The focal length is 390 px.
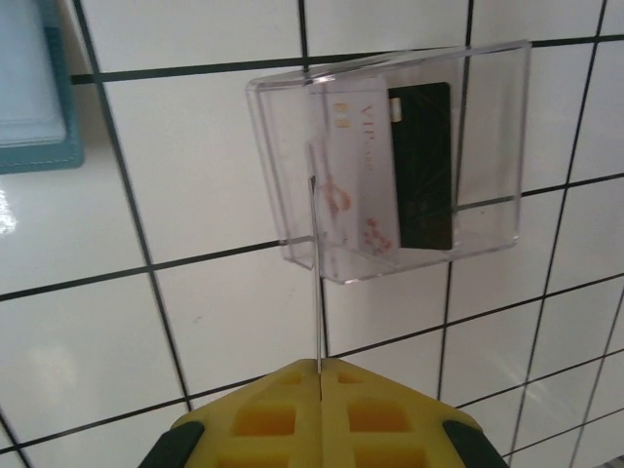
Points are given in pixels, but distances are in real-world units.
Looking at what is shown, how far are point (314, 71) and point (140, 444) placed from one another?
26.2 centimetres

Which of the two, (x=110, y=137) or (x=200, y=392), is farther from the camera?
(x=200, y=392)

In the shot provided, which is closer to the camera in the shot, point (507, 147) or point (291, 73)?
point (291, 73)

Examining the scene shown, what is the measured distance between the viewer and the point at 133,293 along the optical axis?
218 mm

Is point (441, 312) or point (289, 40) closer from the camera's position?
point (289, 40)

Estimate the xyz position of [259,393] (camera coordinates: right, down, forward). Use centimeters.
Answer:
(-1.0, 2.9, 7.2)

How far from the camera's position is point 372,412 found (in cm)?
7.0

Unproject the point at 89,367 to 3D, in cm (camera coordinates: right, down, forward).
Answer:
(-13.2, 7.7, 22.7)

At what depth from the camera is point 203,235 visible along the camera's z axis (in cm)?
21.8

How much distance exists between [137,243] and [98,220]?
0.02 m

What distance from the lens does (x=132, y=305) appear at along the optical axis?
22.1cm

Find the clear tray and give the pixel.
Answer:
(487,146)

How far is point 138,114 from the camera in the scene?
0.610 feet

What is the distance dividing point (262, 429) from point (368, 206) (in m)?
0.14

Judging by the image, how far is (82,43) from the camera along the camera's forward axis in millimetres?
169

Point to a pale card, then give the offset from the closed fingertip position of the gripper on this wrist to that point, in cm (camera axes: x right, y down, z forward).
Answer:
(356, 175), offset (2.0, -6.6, 10.1)

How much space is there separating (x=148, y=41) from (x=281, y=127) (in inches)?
2.89

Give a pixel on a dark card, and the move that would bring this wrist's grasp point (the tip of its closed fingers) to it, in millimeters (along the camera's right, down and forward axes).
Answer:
(424, 166), offset (54, -70, 98)

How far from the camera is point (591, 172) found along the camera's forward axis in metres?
0.29

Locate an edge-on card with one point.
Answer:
(317,274)

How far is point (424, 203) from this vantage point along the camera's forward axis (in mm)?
197
